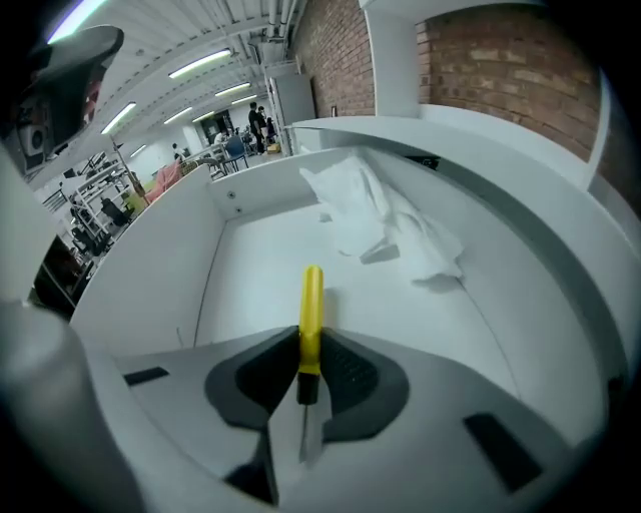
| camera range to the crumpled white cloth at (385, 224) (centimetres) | 16 |
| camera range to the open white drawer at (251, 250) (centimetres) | 21 |
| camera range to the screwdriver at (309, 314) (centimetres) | 11 |
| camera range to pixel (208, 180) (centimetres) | 23 |
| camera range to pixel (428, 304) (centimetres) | 12 |
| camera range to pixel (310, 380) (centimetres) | 10 |
